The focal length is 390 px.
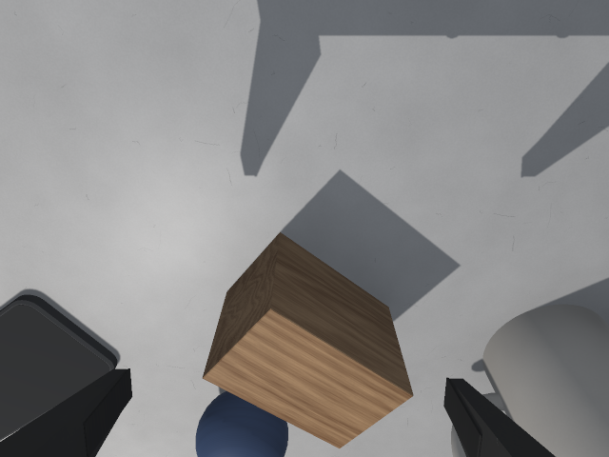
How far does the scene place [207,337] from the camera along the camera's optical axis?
24.4 cm

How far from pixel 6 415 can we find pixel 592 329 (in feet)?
1.21

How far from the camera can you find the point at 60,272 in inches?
8.69

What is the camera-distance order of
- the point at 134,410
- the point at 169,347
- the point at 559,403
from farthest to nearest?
the point at 134,410 → the point at 169,347 → the point at 559,403

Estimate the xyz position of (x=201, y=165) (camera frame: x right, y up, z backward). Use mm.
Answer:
(-50, 31, -190)

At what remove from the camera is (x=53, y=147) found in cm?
18.6

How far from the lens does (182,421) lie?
0.28m

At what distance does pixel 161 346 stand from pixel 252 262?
88 mm

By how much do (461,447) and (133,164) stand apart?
0.747 feet

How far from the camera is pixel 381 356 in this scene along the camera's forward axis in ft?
0.60

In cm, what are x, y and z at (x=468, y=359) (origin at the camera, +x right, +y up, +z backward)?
(10.5, -8.4, -25.2)

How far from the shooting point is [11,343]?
23.5cm

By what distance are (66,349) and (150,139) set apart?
5.74 inches

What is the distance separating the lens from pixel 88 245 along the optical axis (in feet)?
0.70

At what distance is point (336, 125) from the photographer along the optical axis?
181 mm

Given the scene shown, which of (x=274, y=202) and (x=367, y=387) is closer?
(x=367, y=387)

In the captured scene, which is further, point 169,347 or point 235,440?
point 169,347
